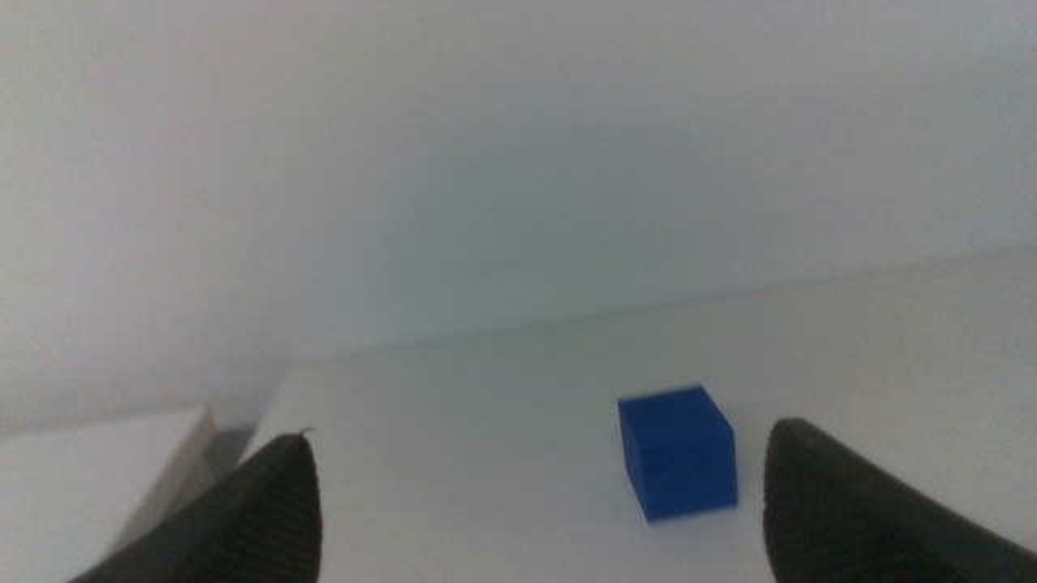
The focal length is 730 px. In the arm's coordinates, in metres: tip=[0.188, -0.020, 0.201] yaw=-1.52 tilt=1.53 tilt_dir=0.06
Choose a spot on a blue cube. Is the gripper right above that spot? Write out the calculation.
Blue cube: at (678, 434)
Where the gripper would land: below the picture
Gap right in the picture ≈ 0.059 m
Gap up in the picture ≈ 0.221 m
Picture right, in the arm's axes = (cos(yaw), sin(yaw)) = (cos(-1.52), sin(-1.52)) = (0.051, -0.999)
Picture up, in the arm's axes = (-sin(yaw), cos(yaw)) = (0.999, 0.051)
Move = gap right × picture right + gap up × picture up = 0.059 × (0.051, -0.999) + 0.221 × (0.999, 0.051) = (0.224, -0.048) m
New position = tip + move = (0.188, -0.020) + (0.224, -0.048) = (0.412, -0.068) m
Length of the move = √(0.224² + (-0.048)²) = 0.229 m
Lined up (within 0.02 m)? 0.229 ≥ 0.02, so no
